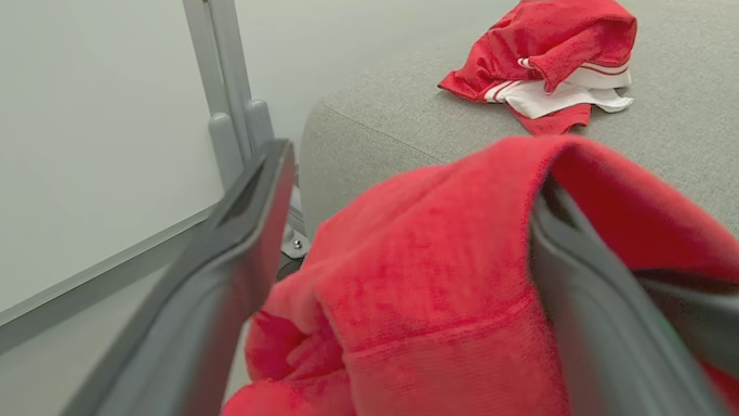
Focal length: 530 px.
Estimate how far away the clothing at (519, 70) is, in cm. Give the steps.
Physical span ≈ 19.3 cm
Edges: (439, 86), (631, 49)
Span in pixels = √((631 - 439)² + (86 - 49)²) = 196 px
Distance from the camera = focal length · physical span / span in pixels = 530 · 19.3 / 196 = 52.2 cm
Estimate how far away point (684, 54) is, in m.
0.63
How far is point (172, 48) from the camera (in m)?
0.78
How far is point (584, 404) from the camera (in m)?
0.07
